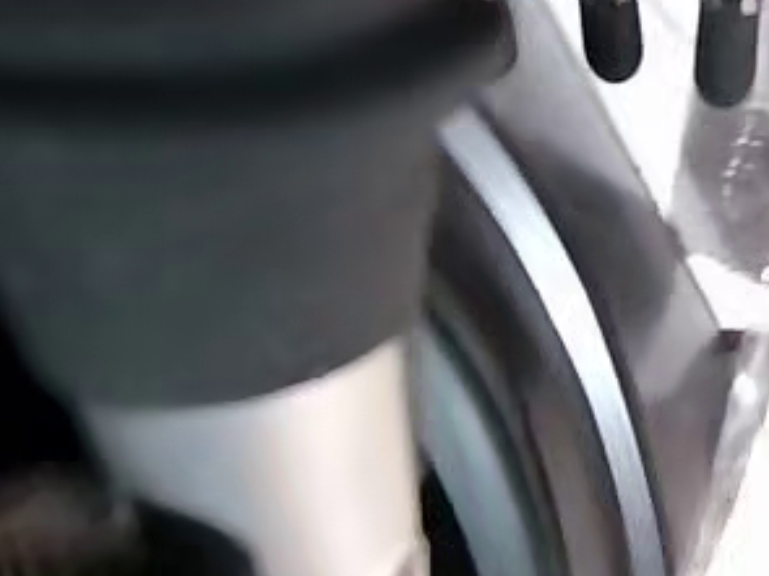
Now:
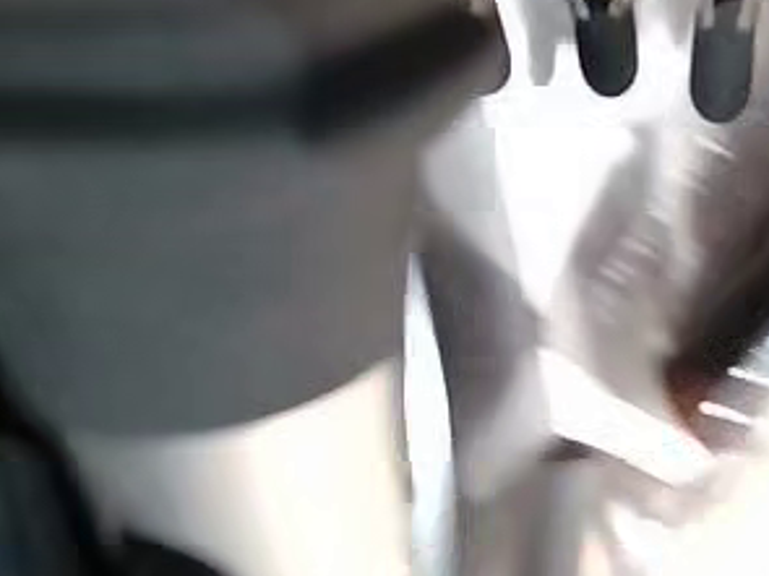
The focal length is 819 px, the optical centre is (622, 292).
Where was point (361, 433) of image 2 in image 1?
on the gripper
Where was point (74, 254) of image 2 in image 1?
on the gripper
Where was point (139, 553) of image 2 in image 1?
on the gripper
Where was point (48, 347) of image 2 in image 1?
on the gripper
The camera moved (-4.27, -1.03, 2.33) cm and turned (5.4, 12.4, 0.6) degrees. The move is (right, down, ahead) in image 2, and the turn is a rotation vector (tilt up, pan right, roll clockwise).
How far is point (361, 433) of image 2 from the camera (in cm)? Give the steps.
Same point in image 1: it moves with the camera, so can't triangulate
Depth ≈ 8.5 cm
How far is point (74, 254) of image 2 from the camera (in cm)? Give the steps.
Same point in image 1: it moves with the camera, so can't triangulate
Depth ≈ 6.5 cm
